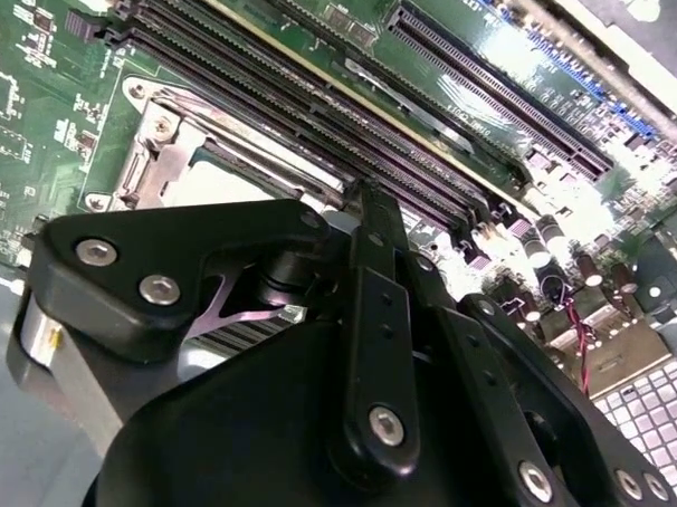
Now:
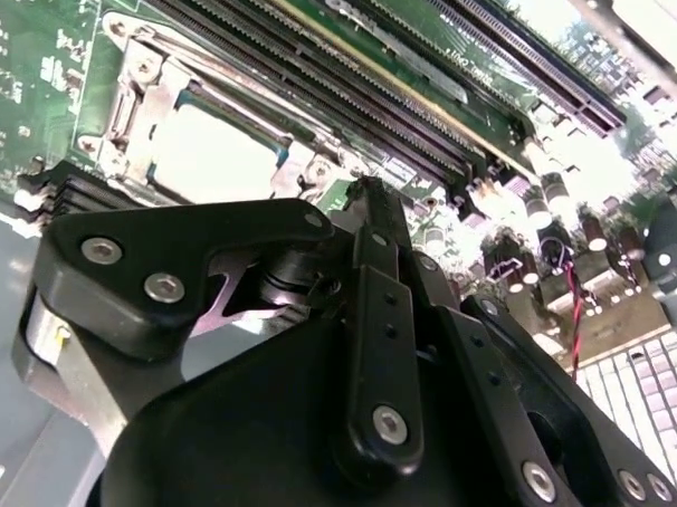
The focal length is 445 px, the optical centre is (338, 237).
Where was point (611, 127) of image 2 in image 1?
[601, 171]
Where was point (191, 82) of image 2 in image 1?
[207, 140]
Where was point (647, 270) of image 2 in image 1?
[640, 303]
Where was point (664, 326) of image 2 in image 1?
[665, 356]
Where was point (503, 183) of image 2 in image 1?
[507, 226]
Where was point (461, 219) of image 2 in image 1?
[468, 262]
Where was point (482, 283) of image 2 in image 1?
hidden
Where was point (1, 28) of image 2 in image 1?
[18, 93]
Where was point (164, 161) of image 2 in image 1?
hidden
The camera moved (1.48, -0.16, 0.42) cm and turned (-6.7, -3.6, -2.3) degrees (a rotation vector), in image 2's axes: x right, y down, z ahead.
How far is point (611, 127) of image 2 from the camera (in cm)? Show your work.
In image 1: (601, 171)
Lens distortion: small
Corrected for the turn = (601, 171) rotated by (6.7, 3.6, 2.3) degrees = (651, 125)
Disparity in x = 651 − 611 = 40 px
Pixels from centre = 651 − 338 = 313 px
Depth = (focal length × move right − pixels from centre × move ahead) ÷ disparity = (445 × 1.48 − 313 × 0.42) ÷ 40 = (658.6 − 131.46) ÷ 40 = 527.14 ÷ 40 = 13.2 cm
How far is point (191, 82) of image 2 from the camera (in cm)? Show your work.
In image 1: (207, 140)
Lens distortion: small
Corrected for the turn = (207, 140) rotated by (6.7, 3.6, 2.3) degrees = (238, 81)
Disparity in x = 238 − 191 = 47 px
Pixels from centre = 238 − 338 = -100 px
Depth = (focal length × move right − pixels from centre × move ahead) ÷ disparity = (445 × 1.48 − (-100) × 0.42) ÷ 47 = (658.6 − (-42)) ÷ 47 = 700.6 ÷ 47 = 14.9 cm
